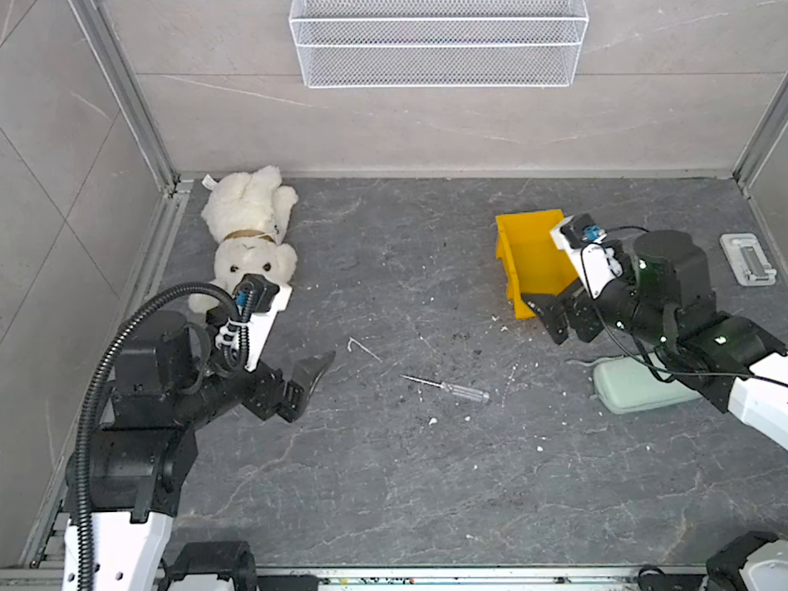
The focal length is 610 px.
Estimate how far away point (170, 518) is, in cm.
48.7
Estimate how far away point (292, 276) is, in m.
1.043
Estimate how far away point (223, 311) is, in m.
0.656
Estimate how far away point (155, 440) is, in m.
0.486
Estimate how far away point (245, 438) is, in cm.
88.9
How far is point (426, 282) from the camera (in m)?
1.071
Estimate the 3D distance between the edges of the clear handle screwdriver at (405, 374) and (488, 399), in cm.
13.4
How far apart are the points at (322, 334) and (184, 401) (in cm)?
45.7
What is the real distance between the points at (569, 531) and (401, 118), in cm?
75.4
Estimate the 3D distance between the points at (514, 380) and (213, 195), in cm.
61.5
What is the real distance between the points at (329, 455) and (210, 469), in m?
0.170
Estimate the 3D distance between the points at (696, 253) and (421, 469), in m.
0.500
